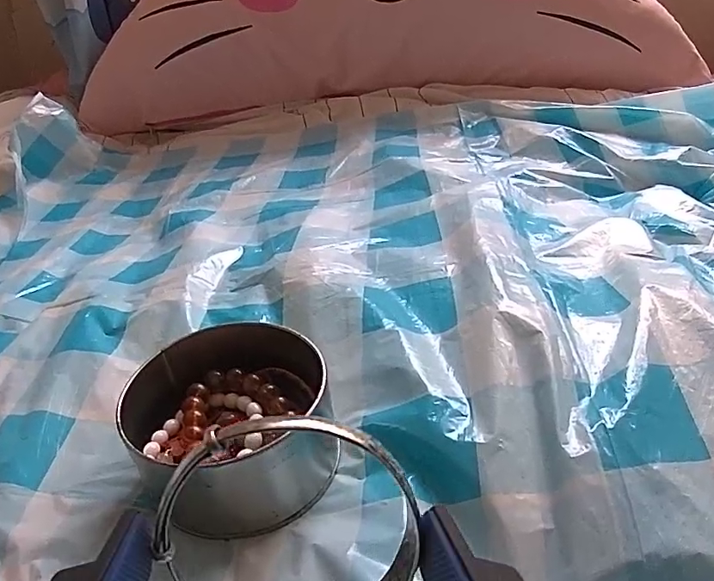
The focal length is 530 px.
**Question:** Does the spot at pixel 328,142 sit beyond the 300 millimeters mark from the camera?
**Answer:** yes

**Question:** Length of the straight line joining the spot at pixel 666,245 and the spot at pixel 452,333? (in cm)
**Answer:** 19.8 centimeters

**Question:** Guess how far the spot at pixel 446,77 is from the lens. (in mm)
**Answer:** It's roughly 800 millimeters from the lens.

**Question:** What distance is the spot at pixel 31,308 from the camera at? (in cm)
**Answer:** About 40.2 centimeters.

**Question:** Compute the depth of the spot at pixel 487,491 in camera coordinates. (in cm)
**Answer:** The depth is 19.6 centimeters.

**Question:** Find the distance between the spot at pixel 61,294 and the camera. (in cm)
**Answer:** The spot at pixel 61,294 sits about 40.8 centimeters away.

